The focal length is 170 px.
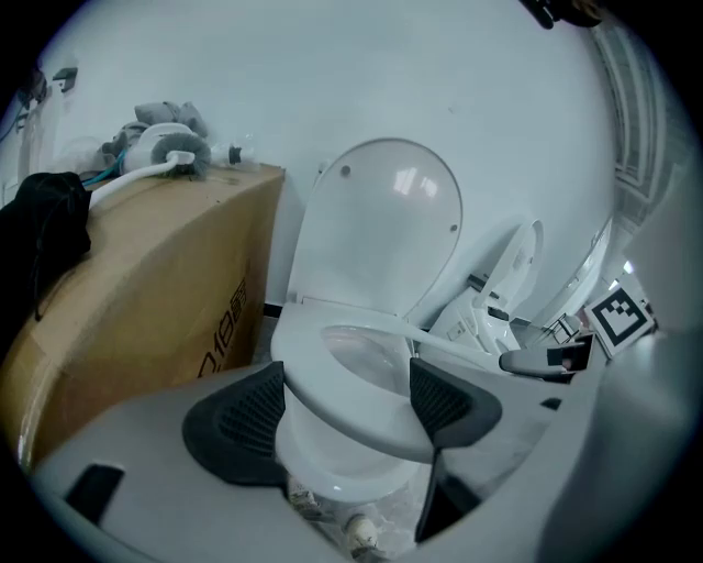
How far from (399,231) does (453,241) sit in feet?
0.503

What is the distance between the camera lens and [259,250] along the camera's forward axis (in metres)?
0.409

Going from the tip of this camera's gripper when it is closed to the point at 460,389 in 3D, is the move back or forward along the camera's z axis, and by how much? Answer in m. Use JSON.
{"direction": "back", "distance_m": 0.063}

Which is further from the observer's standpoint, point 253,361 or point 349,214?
point 253,361

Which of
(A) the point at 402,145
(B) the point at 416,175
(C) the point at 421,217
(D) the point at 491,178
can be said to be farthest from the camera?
(D) the point at 491,178

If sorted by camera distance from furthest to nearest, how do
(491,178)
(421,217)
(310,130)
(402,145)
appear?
(491,178) > (310,130) > (421,217) > (402,145)

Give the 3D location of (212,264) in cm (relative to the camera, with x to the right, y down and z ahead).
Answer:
(-17.7, -2.1, 17.9)

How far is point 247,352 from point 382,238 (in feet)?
1.790

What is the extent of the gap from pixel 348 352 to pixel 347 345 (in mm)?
26

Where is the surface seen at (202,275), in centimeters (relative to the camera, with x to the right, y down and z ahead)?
(-17.3, -0.6, 15.8)

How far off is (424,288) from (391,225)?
0.209m

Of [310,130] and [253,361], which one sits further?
[253,361]

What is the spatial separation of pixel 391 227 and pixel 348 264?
0.394ft

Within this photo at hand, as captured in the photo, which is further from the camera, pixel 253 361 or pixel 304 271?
pixel 253 361

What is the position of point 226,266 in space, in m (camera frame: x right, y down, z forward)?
(-0.194, -0.022, 0.227)

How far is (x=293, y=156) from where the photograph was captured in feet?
1.298

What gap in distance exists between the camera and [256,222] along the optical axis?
31.6 cm

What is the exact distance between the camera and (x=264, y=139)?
34.9 centimetres

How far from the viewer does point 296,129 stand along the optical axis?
34.9 centimetres

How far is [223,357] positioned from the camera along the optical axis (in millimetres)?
258

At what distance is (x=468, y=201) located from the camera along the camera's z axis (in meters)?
0.532

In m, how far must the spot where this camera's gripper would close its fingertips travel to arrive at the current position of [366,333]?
0.306

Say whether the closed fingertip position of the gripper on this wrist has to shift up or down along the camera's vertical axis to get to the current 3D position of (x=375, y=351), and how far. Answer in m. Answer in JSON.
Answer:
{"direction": "down", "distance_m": 0.158}

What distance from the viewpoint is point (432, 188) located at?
0.291 meters

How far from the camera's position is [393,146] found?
0.796 feet

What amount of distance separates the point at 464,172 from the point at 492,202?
222 mm

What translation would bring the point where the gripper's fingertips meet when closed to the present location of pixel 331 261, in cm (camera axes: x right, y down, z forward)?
(-4.7, -9.4, 23.8)
